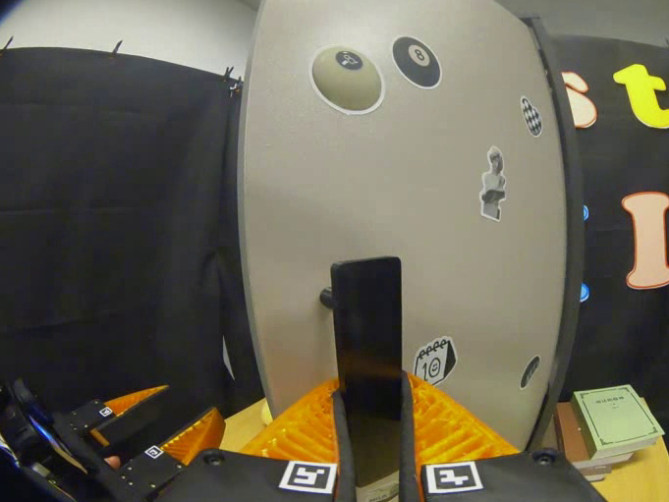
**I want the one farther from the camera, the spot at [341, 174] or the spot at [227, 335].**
spot at [227, 335]

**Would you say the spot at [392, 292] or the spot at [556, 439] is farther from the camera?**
spot at [556, 439]

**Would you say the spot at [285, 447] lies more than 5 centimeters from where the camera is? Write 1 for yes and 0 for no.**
1

